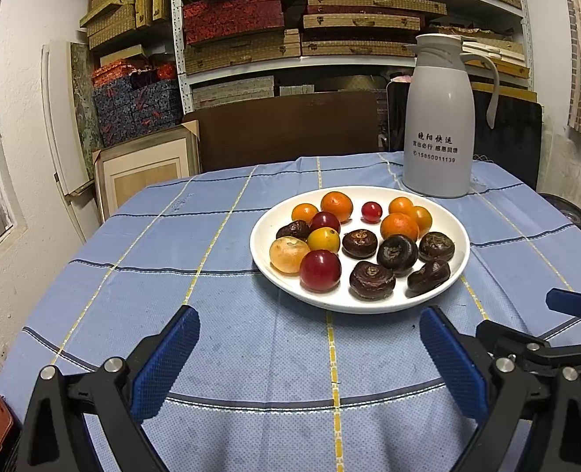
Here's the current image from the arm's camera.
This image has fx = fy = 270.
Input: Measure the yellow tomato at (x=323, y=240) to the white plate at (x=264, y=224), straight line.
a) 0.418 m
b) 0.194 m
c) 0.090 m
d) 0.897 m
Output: c) 0.090 m
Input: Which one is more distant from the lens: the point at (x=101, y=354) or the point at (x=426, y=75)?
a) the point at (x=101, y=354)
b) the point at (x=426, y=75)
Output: b) the point at (x=426, y=75)
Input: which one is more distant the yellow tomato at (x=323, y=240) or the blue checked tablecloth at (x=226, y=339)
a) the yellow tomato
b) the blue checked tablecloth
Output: a) the yellow tomato
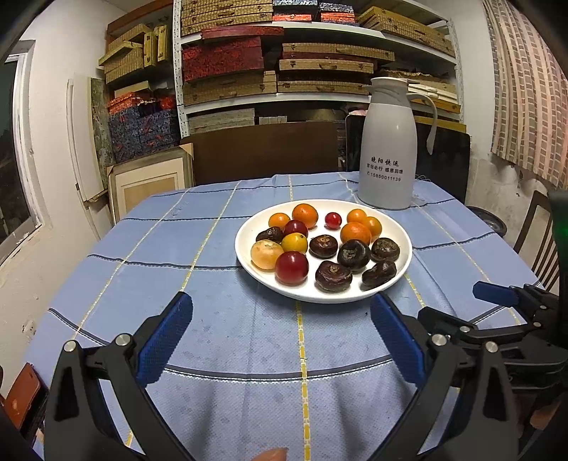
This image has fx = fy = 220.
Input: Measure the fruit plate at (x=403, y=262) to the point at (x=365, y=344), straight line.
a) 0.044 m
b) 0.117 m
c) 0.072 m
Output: b) 0.117 m
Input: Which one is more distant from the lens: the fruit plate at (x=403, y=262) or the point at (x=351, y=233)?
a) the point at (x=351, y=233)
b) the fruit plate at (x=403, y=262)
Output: a) the point at (x=351, y=233)
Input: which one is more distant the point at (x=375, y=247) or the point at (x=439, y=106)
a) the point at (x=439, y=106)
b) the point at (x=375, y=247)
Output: a) the point at (x=439, y=106)
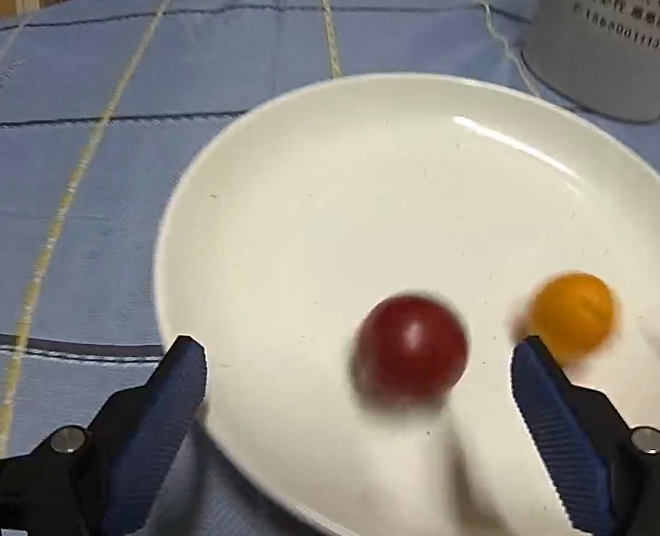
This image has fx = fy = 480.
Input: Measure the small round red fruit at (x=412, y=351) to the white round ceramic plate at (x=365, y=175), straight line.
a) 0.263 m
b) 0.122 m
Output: b) 0.122 m
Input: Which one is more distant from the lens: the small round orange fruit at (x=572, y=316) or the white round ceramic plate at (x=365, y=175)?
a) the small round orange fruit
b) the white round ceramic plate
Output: b) the white round ceramic plate
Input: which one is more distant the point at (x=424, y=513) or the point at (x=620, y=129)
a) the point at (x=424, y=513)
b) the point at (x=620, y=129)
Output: b) the point at (x=620, y=129)
